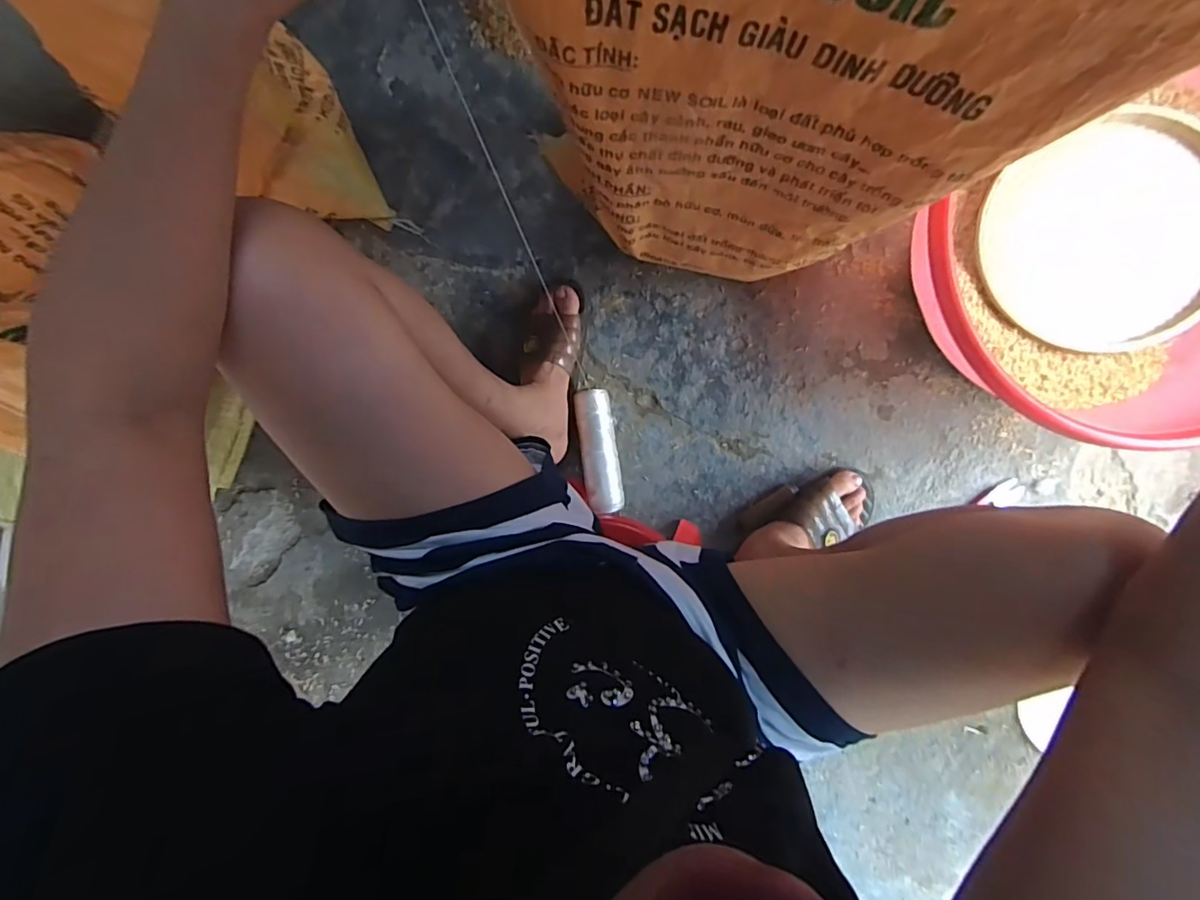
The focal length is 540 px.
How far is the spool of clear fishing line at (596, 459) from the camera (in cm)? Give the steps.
Opposite edges: (591, 387), (608, 515)
Real size ~ 16.6 cm
Size in the image = sqrt((608 - 591)**2 + (515 - 387)**2) = 129 px
Distance = focal length * real size / size in the image = 540 * 16.6 / 129 = 69.5 cm
